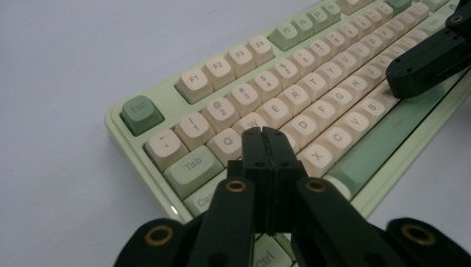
**Question:** In a NumPy image array indexed as img[row, col] with row 0 at the top, is the row index of the green space bar smaller than that of the green Esc key @ column 141, row 116?
**Answer:** No

**Question:** Should a gripper that must stay clear of the green space bar avoid moving right from the green Esc key @ column 141, row 116, as seen by the camera?
**Answer:** Yes

**Question:** When passing the green space bar over to the green Esc key @ column 141, row 116, does the object travel leftward in the photo?
**Answer:** Yes

